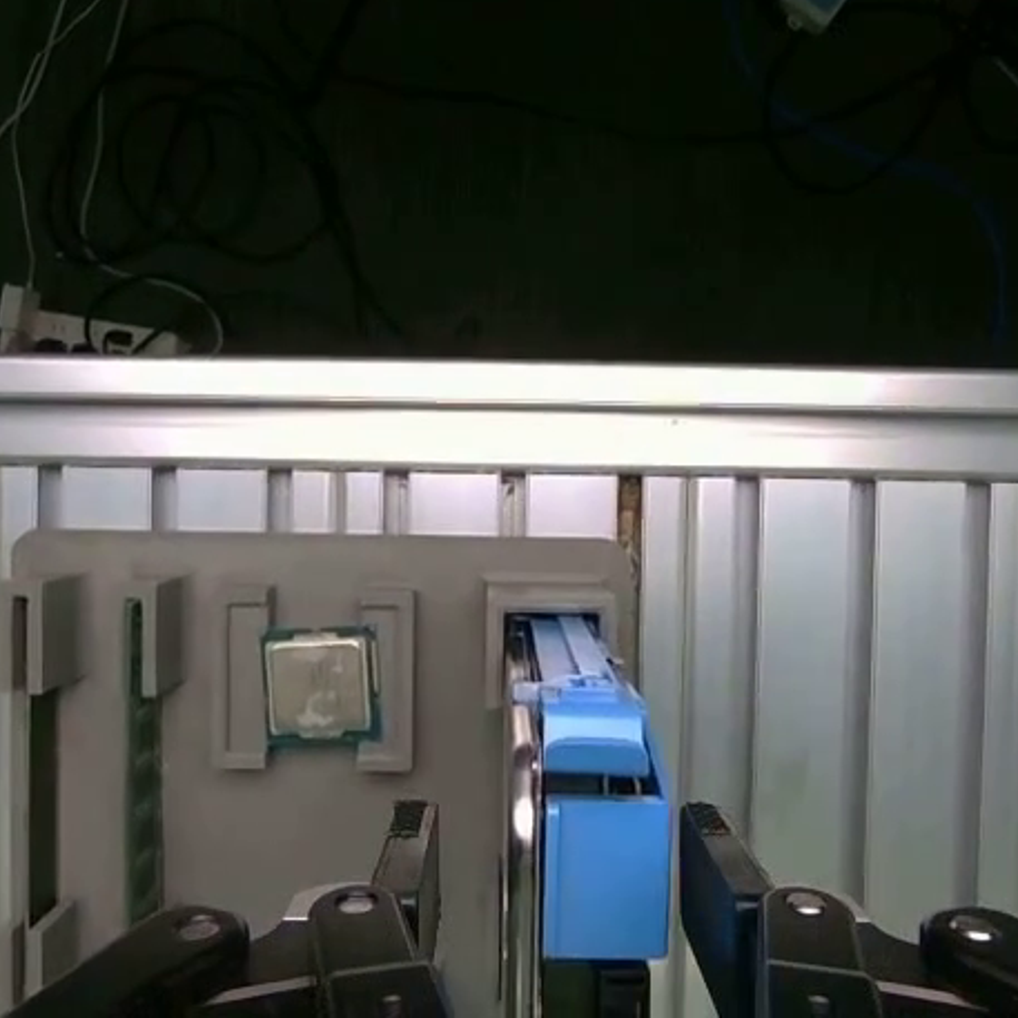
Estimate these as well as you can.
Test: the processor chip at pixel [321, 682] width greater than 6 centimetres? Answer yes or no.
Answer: No
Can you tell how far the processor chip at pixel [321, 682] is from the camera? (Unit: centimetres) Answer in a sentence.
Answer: The estimated depth of the processor chip at pixel [321, 682] from the camera is 28.0 centimetres.
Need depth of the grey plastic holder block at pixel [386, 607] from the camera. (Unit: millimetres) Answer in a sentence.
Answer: In camera coordinates, the grey plastic holder block at pixel [386, 607] has a depth of 284 millimetres.
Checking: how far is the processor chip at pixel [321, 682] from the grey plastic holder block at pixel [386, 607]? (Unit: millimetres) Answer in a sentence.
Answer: A straight line from the processor chip at pixel [321, 682] to the grey plastic holder block at pixel [386, 607] would be 31 millimetres long.
